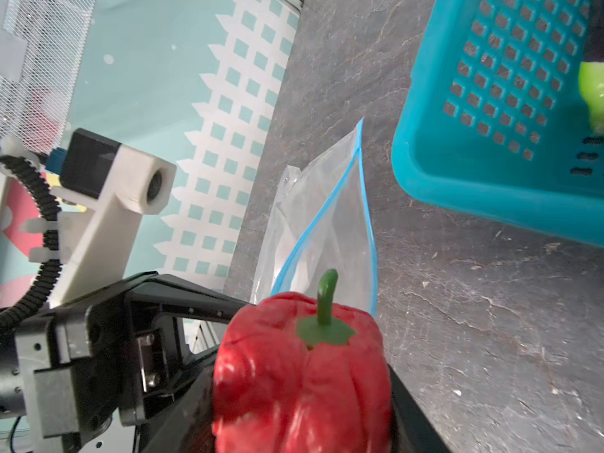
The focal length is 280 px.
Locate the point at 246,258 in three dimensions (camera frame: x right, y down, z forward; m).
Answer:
(-0.111, 0.059, 0.563)

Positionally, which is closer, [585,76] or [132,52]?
[585,76]

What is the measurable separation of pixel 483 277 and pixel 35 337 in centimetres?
26.0

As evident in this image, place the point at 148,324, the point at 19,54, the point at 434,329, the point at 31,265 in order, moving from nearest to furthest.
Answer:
1. the point at 148,324
2. the point at 434,329
3. the point at 19,54
4. the point at 31,265

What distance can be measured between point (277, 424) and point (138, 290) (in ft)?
0.374

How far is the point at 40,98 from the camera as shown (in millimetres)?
452

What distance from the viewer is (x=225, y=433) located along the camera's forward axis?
0.075m

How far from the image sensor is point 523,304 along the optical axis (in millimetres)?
185

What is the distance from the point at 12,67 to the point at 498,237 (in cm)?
56.5

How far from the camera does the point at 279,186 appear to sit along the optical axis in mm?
508

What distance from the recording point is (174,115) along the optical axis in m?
0.592

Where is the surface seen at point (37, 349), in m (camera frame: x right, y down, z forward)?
(-0.112, 0.049, 0.118)

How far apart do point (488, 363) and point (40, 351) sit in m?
0.252

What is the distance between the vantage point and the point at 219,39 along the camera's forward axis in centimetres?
60.6

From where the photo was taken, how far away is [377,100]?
1.117 feet

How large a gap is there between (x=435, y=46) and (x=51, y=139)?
0.604m

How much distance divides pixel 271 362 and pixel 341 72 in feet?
1.414

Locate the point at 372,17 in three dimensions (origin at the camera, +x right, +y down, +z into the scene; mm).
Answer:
(96, -267, 384)

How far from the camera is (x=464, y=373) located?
0.672 ft

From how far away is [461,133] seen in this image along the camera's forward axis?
0.164 meters

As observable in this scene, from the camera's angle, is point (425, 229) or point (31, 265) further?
point (31, 265)

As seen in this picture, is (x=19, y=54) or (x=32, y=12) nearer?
(x=19, y=54)

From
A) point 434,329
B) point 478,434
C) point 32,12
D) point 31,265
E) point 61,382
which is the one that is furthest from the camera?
point 31,265
